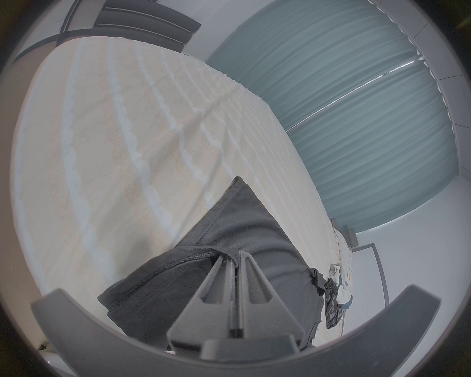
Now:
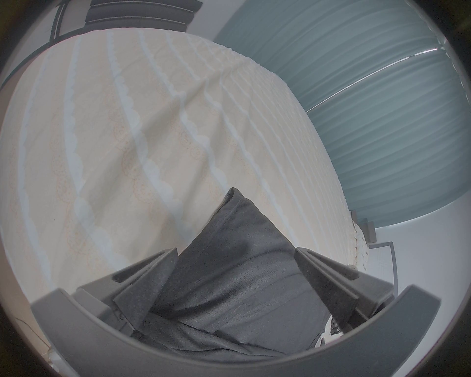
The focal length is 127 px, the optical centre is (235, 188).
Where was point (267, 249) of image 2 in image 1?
[262, 222]
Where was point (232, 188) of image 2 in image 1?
[236, 177]
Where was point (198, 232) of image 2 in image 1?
[217, 201]
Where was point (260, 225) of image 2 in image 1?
[255, 204]
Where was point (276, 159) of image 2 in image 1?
[263, 164]
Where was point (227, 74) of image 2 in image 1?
[225, 98]
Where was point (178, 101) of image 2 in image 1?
[198, 115]
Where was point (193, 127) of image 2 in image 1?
[208, 134]
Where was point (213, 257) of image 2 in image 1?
[228, 218]
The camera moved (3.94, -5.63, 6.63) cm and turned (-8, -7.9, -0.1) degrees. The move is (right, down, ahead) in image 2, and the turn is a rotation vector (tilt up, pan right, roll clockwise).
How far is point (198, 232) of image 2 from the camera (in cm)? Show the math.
In image 1: (217, 201)
Lens distortion: small
Without the rotation = (217, 201) rotated by (8, 7.9, 0.1) degrees = (235, 183)
Disparity in y = 183 - 232 = -49 px
Pixels from centre = 183 - 188 = -5 px
Depth = (focal length * move down - pixels from centre * move ahead) / disparity = (127 * (-5.63) - (-5) * 6.63) / (-49) = (-715.01 - (-33.15)) / (-49) = -681.86 / (-49) = 13.9 cm
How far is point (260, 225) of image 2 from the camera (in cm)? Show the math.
In image 1: (255, 204)
Lens distortion: small
Without the rotation = (255, 204) rotated by (8, 7.9, 0.1) degrees = (273, 186)
Disparity in y = 186 - 225 = -39 px
Pixels from centre = 186 - 188 = -2 px
Depth = (focal length * move down - pixels from centre * move ahead) / disparity = (127 * (-5.63) - (-2) * 6.63) / (-39) = (-715.01 - (-13.26)) / (-39) = -701.75 / (-39) = 18.0 cm
